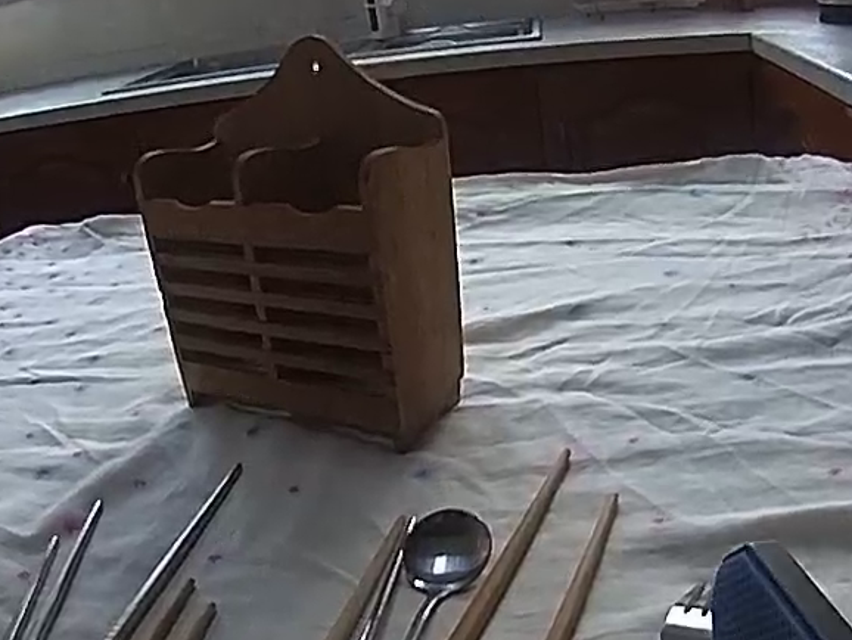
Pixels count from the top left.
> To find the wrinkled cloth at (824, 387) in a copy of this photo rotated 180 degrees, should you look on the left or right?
Left
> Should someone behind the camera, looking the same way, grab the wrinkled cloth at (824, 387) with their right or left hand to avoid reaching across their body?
Right
